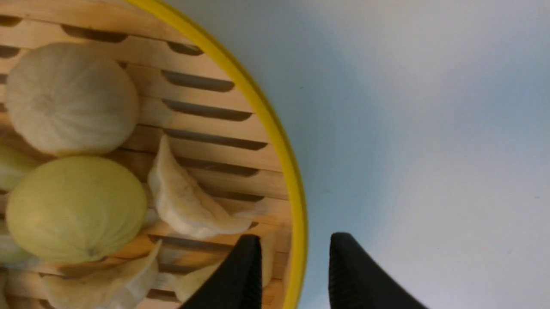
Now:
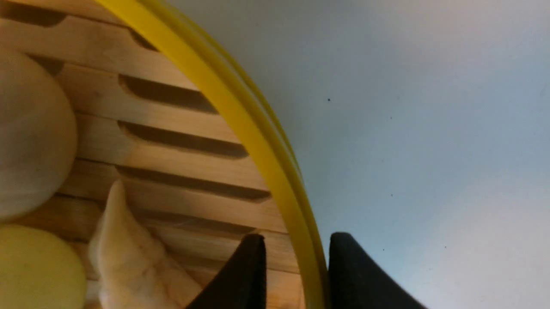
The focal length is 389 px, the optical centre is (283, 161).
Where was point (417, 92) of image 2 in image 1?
[355, 79]
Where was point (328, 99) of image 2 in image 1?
[296, 88]
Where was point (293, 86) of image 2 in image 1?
[272, 80]
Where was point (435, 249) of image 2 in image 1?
[383, 193]
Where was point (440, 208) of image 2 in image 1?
[382, 161]
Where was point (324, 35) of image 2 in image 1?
[289, 47]
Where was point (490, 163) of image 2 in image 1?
[412, 126]
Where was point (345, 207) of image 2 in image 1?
[315, 163]
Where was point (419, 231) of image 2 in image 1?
[369, 179]
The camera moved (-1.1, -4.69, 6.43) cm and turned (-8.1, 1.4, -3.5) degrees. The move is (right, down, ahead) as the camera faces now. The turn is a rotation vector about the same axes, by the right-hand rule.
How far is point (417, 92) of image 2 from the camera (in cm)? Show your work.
Same point in image 1: (355, 79)
Lens distortion: small
Without the rotation = (355, 79) rotated by (8.1, -1.4, 3.5) degrees = (355, 24)
Parallax in y = 24 - 92 = -68 px
Pixels from centre = 24 - 161 = -137 px
Depth = (focal length · move down - pixels from centre · move ahead) / parallax = (389 · (-4.69) - (-137) · 6.43) / (-68) = (-1824.41 - (-880.91)) / (-68) = -943.5 / (-68) = 13.9 cm
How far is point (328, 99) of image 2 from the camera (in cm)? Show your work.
Same point in image 1: (296, 88)
Lens distortion: small
Without the rotation = (296, 88) rotated by (8.1, -1.4, 3.5) degrees = (293, 30)
Parallax in y = 30 - 99 = -69 px
Pixels from centre = 30 - 161 = -131 px
Depth = (focal length · move down - pixels from centre · move ahead) / parallax = (389 · (-4.69) - (-131) · 6.43) / (-69) = (-1824.41 - (-842.33)) / (-69) = -982.08 / (-69) = 14.2 cm
